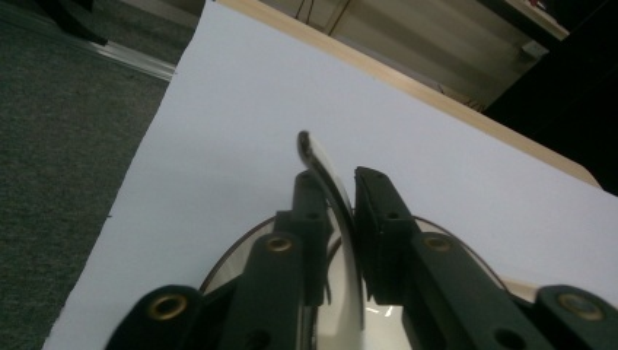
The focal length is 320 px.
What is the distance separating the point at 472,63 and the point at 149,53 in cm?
157.3

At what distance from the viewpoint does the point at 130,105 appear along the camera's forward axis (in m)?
0.991

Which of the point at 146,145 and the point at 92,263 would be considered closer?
the point at 92,263

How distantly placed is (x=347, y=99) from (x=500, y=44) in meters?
1.693

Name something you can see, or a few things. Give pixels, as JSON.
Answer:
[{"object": "handle", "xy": [331, 190]}]

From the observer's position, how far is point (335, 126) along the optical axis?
11.65 inches

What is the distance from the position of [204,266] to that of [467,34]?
178.2 cm

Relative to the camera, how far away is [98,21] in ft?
3.732

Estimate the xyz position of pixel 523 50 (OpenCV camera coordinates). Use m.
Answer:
(1.120, -0.652, 1.637)

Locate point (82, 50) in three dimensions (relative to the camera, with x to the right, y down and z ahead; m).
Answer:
(-0.750, -0.412, 1.034)

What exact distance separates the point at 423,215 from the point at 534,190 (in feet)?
0.834

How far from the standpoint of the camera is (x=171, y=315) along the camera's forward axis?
5.3 cm

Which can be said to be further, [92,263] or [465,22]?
[465,22]

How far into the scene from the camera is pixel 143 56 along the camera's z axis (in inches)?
44.90

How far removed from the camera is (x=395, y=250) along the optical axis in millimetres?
75

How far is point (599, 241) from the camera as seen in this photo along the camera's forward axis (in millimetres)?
429

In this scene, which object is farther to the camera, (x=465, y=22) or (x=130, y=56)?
(x=465, y=22)

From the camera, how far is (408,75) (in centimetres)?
174.0
